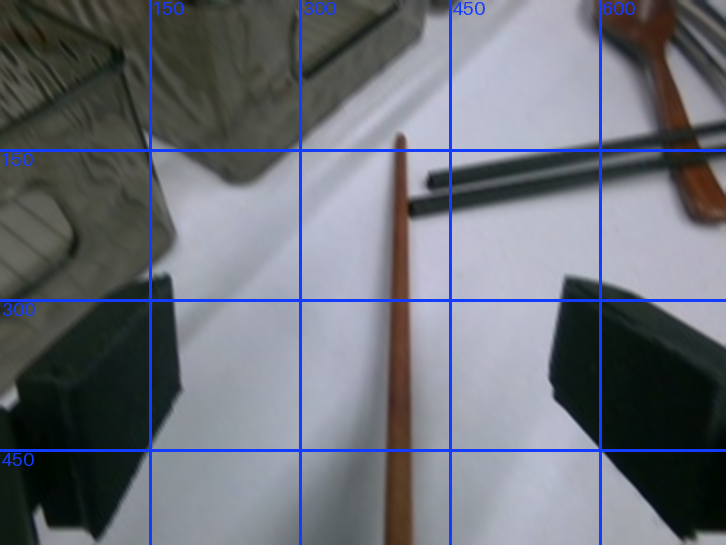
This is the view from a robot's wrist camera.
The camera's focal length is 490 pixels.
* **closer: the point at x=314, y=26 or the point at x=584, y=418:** The point at x=584, y=418
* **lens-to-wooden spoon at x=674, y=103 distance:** 0.244 metres
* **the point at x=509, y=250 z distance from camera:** 0.198 metres
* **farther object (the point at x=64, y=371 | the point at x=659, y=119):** The point at x=659, y=119
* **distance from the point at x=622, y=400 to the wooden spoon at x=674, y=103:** 0.218 metres
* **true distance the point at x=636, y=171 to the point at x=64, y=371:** 0.229 metres
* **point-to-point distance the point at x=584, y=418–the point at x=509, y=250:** 0.113 metres
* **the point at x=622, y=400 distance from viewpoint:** 0.082 metres
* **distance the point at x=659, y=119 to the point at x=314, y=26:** 0.181 metres
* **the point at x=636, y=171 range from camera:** 0.220 metres
